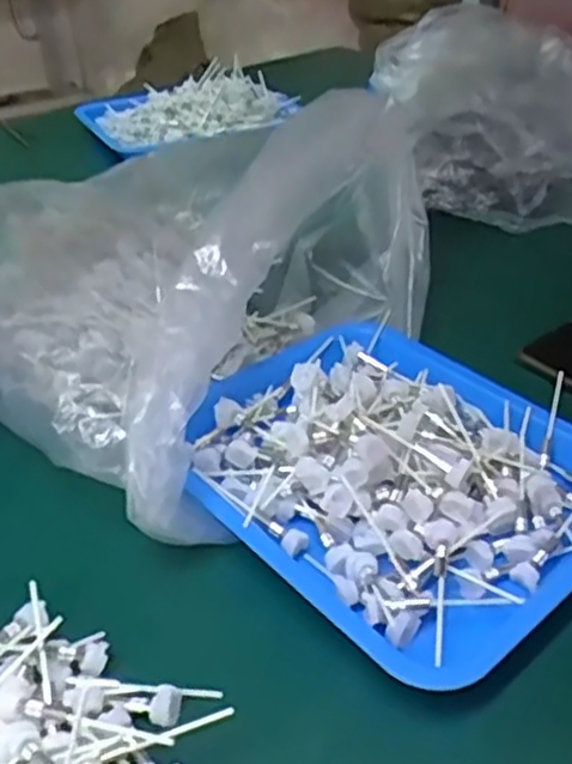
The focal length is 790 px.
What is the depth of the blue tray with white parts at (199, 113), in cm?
107.2
